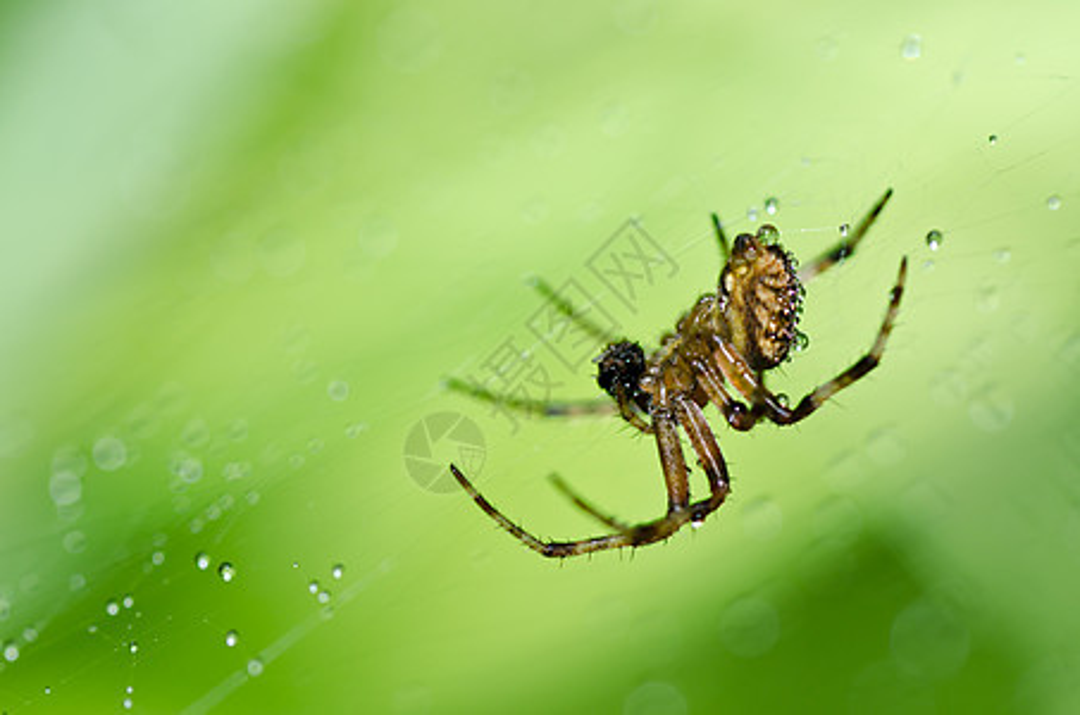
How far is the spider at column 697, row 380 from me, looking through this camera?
About 0.049 meters from the camera.
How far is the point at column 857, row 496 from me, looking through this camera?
About 0.048 meters from the camera.
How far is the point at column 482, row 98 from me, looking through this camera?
About 0.044 meters from the camera.
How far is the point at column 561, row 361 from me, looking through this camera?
About 0.045 meters from the camera.
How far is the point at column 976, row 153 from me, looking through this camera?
About 0.044 meters from the camera.
